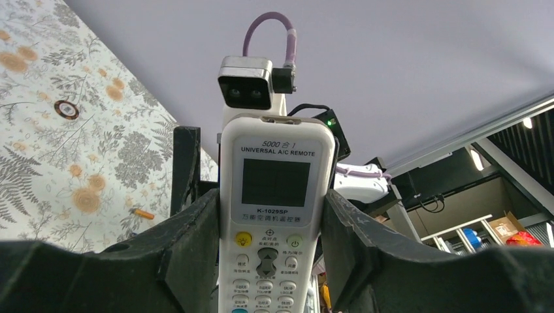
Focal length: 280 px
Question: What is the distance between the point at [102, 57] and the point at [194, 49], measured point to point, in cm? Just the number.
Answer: 21.2

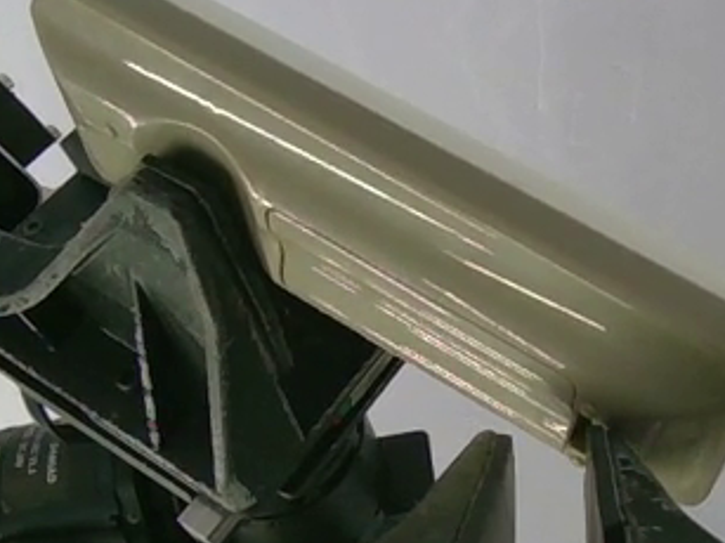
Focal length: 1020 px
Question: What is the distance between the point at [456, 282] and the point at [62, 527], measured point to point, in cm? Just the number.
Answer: 21.0

